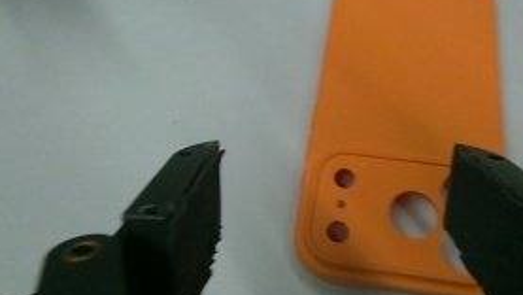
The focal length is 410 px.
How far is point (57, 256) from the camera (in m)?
0.06
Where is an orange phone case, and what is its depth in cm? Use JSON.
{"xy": [408, 91], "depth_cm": 16.9}
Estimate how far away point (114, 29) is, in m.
0.21
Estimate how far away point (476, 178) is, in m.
0.09
